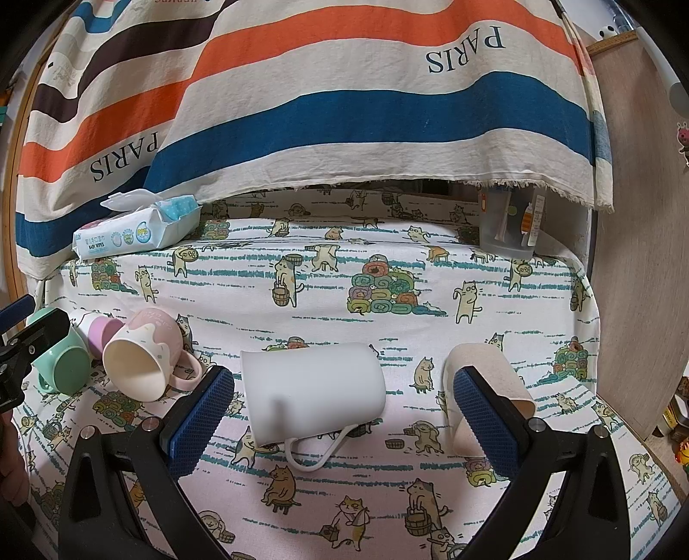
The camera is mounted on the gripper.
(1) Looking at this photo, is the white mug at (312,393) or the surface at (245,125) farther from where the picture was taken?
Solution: The surface at (245,125)
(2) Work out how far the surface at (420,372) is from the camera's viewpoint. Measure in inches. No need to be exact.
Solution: 11 in
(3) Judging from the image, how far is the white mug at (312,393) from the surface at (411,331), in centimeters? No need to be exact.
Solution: 14 cm
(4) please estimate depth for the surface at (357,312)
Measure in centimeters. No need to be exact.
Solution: 28 cm
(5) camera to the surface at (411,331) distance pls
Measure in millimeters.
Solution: 284 mm
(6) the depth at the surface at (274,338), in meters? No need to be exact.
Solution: 0.29 m
